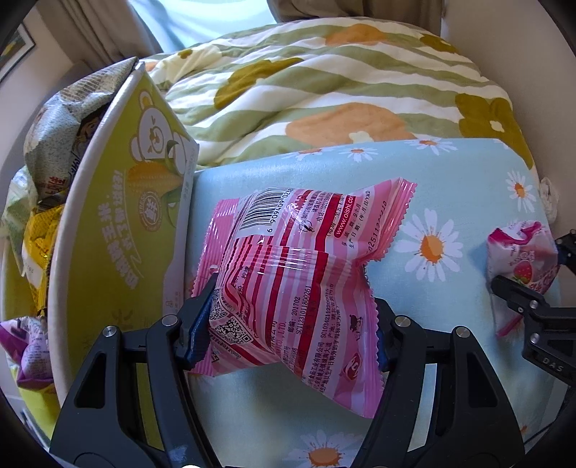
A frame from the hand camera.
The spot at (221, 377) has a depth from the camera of 13.5 centimetres.
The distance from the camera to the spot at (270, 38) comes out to 62.4 centimetres.
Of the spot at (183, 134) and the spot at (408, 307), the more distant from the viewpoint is the spot at (183, 134).
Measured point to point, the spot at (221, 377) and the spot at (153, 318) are 7.2 centimetres apart.
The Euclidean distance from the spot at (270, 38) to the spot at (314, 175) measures 78.4 centimetres.
